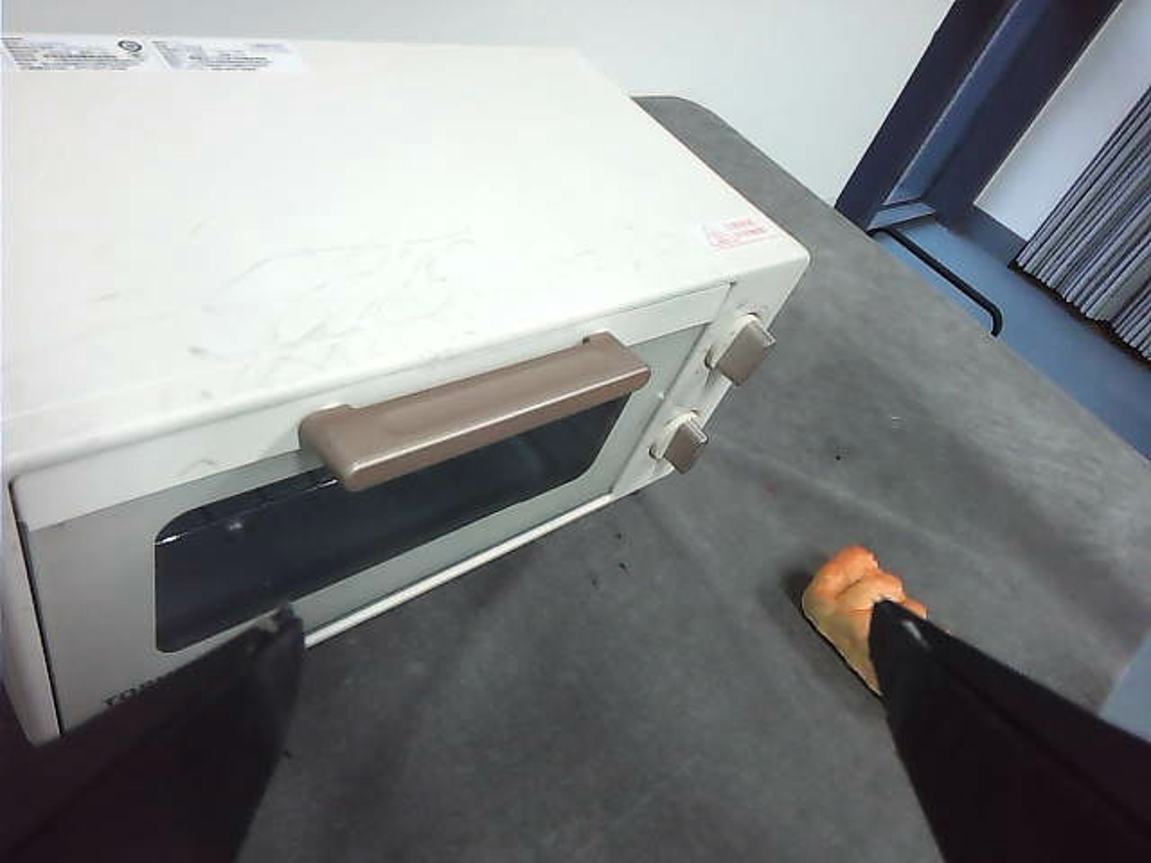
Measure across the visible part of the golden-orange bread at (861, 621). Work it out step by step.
True size ≈ 6.0 cm
Edges: (833, 648), (903, 583)
Size in the image = √((903 − 833)² + (648 − 583)²) = 96 px
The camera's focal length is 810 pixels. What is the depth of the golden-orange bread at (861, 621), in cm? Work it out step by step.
Depth = focal length × true size ÷ size in the image = 810 × 6.0 ÷ 96 = 50.6 cm
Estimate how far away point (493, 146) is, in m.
0.377
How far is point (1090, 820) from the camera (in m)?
0.076
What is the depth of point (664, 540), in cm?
53.0
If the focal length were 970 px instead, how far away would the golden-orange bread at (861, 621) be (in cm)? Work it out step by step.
Depth = focal length × true size ÷ size in the image = 970 × 6.0 ÷ 96 = 60.6 cm
